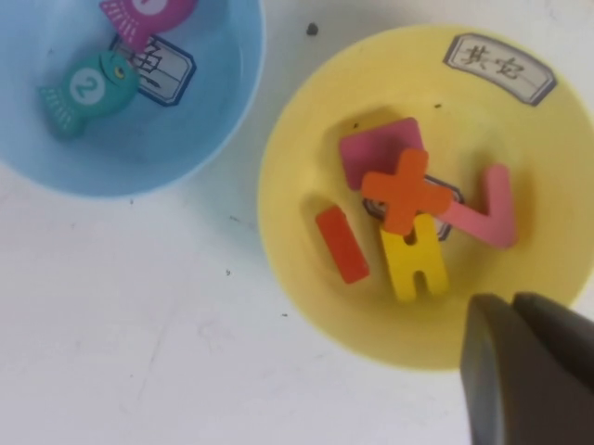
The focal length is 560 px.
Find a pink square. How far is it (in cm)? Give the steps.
Pixel: (371, 148)
Edge pixels: (343, 165), (421, 141)
Size in pixels = √((421 − 343)² + (165 − 141)²) = 82 px
Real size ≈ 3.3 cm
Depth = focal length × real size ÷ size in pixels = 560 × 3.3 ÷ 82 = 22.5 cm
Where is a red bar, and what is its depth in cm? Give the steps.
Pixel: (342, 245)
Edge pixels: (326, 210), (358, 280)
Size in pixels = √((358 − 326)² + (280 − 210)²) = 77 px
Real size ≈ 3.3 cm
Depth = focal length × real size ÷ size in pixels = 560 × 3.3 ÷ 77 = 24.0 cm
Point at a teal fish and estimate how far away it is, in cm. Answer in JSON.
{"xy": [85, 85], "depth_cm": 24.2}
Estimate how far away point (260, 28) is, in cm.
21.5
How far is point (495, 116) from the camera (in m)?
0.23
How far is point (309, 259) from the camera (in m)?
0.24
